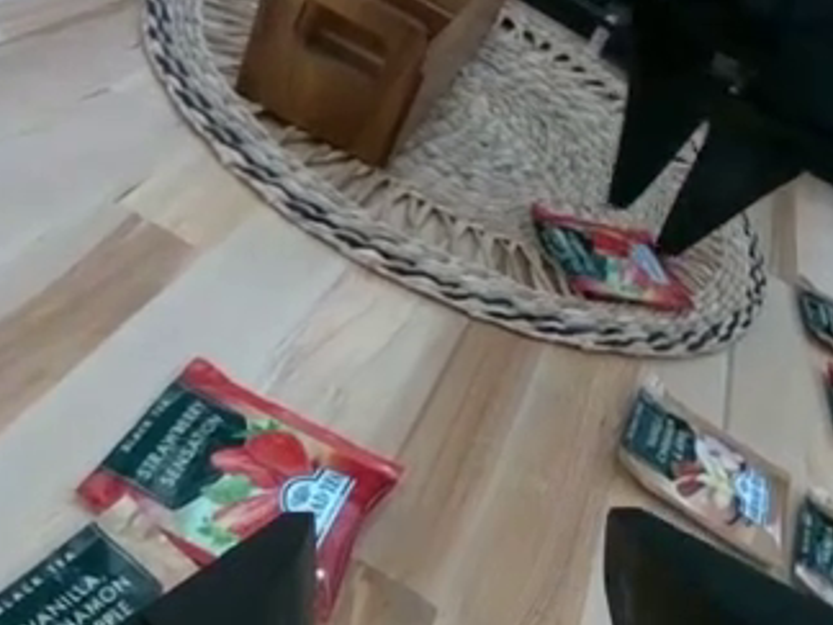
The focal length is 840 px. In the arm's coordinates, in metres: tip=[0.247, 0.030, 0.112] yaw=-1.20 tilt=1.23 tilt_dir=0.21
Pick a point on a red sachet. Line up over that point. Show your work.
Red sachet: at (222, 461)
Where the gripper would land: below the image
Gap right in the image ≈ -0.019 m
Gap up in the image ≈ 0.106 m
Image right, in the arm's axes = (cos(yaw), sin(yaw)) = (cos(-1.20), sin(-1.20)) = (0.362, -0.932)
Image up, in the arm's axes = (-sin(yaw), cos(yaw)) = (0.932, 0.362)
Move = gap right * image right + gap up * image up = -0.019 * (0.362, -0.932) + 0.106 * (0.932, 0.362) = (0.092, 0.056) m
Target = tip + move = (0.247, 0.030) + (0.092, 0.056) = (0.339, 0.086) m
Distance to move = sqrt(0.092^2 + 0.056^2) = 0.108 m
Lined up before the move (within 0.02 m)? 0.108 >= 0.02, so no
